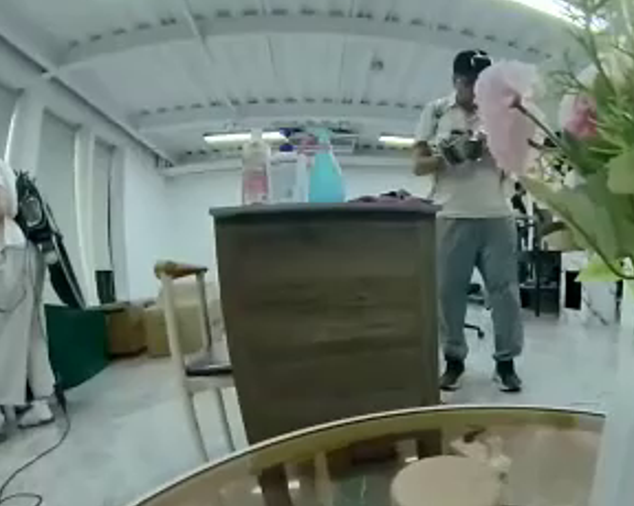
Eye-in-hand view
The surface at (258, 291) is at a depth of 70.1 cm.
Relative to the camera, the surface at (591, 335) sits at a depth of 206.9 cm.
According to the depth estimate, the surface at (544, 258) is 340.6 cm from the camera.
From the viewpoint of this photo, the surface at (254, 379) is 69.0 cm away.
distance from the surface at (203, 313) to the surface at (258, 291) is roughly 52.9 cm
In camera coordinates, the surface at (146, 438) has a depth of 140.0 cm.
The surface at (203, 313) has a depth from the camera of 114.8 cm.
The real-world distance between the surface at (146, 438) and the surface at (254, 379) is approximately 111.3 cm.
